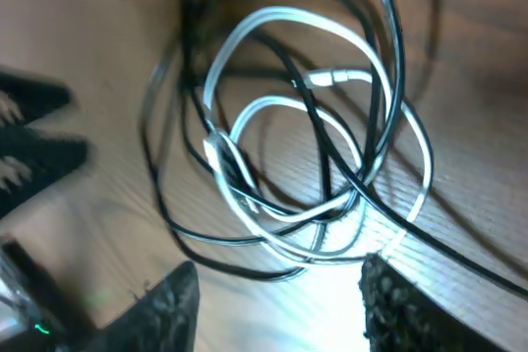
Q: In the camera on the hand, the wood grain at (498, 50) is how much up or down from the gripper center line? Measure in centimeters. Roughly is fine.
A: 6 cm up in the wrist view.
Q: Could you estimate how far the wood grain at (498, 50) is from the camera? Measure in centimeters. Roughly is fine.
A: The depth is 13 cm.
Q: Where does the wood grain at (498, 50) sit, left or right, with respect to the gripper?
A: Hmm, right.
